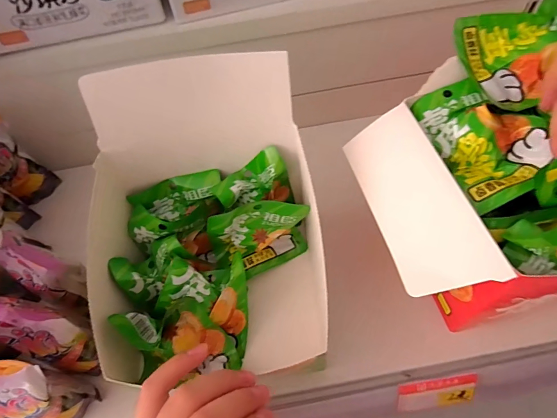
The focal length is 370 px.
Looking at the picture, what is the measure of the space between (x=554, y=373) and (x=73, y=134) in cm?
204.6

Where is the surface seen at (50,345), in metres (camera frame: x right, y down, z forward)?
(-0.171, 0.103, 0.277)

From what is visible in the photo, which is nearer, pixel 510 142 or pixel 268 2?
pixel 510 142

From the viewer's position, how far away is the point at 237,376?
0.246m

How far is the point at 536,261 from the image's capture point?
0.248 m

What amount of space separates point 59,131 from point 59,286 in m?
0.200

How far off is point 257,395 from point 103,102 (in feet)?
0.770

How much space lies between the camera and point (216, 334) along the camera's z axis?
12.74 inches

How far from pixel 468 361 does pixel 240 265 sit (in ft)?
0.713

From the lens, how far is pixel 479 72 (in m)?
0.302

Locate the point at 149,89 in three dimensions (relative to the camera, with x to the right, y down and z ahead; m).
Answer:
(-0.098, -0.091, 0.281)

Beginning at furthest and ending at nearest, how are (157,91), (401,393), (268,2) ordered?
(268,2)
(401,393)
(157,91)

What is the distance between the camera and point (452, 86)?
1.008ft

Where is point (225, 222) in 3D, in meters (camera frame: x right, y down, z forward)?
(-0.044, 0.011, 0.306)

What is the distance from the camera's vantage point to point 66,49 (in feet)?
1.137

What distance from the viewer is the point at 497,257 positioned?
0.232 m

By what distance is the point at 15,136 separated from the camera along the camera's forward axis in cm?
37.8

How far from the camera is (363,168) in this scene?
319mm

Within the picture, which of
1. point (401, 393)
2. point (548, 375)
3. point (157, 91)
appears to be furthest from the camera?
point (548, 375)

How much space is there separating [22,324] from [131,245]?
11.1cm

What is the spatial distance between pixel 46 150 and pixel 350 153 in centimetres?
34.0

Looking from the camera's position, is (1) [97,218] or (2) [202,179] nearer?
(1) [97,218]
